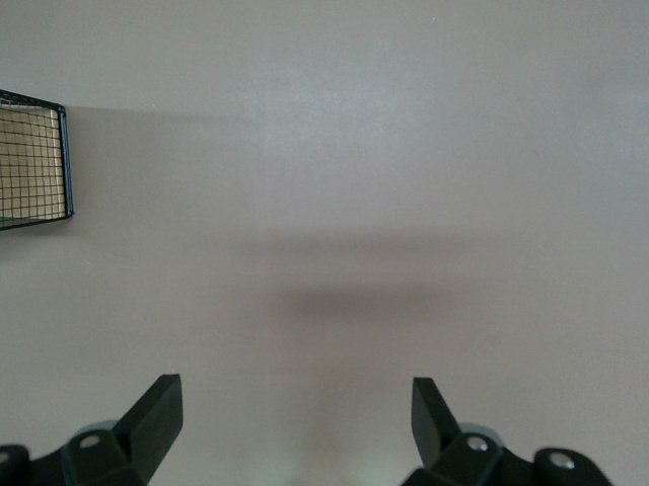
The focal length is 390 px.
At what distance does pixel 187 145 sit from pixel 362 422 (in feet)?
1.622

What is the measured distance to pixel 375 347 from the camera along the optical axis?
23.25 inches

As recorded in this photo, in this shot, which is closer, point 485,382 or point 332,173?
point 332,173

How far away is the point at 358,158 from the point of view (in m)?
0.538

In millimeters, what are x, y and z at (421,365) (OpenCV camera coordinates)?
(143, 183, 593)

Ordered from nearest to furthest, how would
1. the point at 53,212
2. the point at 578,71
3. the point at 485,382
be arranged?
the point at 578,71, the point at 53,212, the point at 485,382

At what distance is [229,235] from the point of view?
22.30 inches

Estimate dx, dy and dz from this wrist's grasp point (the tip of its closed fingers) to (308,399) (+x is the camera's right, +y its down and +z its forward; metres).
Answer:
(-0.018, 0.183, 0.448)

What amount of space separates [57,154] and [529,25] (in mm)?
653

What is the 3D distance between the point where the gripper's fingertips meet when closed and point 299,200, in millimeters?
408

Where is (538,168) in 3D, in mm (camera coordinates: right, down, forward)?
(289, -104, 531)

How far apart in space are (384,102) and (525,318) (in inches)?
14.61

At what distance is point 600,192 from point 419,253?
260 mm

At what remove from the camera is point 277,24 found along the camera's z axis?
1.671 ft

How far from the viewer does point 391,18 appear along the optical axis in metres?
0.502

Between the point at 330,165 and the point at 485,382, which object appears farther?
the point at 485,382

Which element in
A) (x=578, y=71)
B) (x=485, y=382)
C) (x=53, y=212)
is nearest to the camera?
(x=578, y=71)

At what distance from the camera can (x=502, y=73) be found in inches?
20.08

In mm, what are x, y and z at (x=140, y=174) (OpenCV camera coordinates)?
(-265, -100, 555)

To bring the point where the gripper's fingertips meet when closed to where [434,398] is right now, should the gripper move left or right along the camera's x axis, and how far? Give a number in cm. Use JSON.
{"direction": "right", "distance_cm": 4.6}

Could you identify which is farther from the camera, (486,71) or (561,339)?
(561,339)

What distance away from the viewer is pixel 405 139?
531 millimetres

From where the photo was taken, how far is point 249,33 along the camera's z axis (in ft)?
1.682

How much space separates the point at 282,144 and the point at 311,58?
11.8cm

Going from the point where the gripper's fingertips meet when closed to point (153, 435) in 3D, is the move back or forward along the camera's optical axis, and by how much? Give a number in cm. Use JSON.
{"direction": "back", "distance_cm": 3.9}

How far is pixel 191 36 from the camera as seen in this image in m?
0.516

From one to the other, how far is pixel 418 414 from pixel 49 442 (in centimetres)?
75.4
